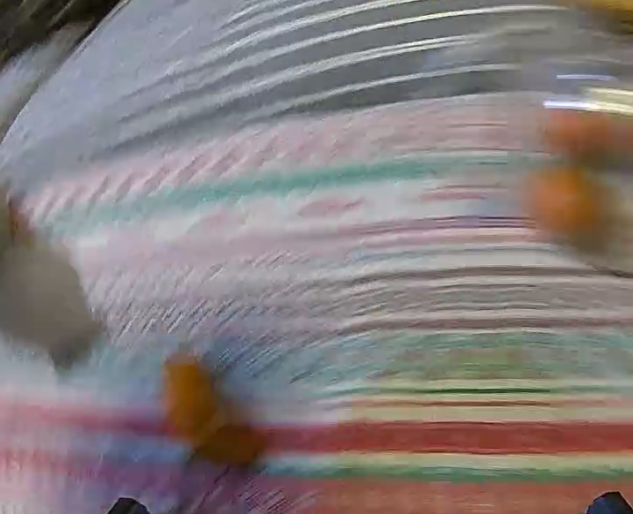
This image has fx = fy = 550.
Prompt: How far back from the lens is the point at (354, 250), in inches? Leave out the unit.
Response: 11.2

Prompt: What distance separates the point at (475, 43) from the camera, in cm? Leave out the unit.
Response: 33.2

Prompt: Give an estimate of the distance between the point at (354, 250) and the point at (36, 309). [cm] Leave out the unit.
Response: 16.9

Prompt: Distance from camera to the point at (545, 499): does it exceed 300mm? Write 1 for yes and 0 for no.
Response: 0

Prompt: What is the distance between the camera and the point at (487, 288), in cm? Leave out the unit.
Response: 24.2

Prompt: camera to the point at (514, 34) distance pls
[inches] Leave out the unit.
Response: 12.7

